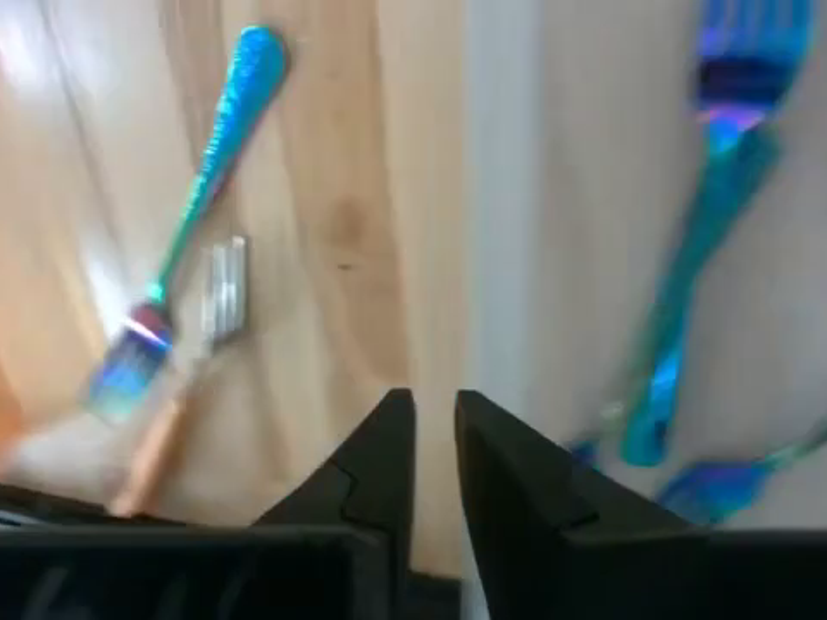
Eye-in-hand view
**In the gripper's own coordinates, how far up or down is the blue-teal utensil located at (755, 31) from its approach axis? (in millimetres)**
Up: 77 millimetres.

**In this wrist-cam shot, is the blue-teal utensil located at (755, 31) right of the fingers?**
Yes.

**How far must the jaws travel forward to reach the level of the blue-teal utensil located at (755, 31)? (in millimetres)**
74 millimetres.

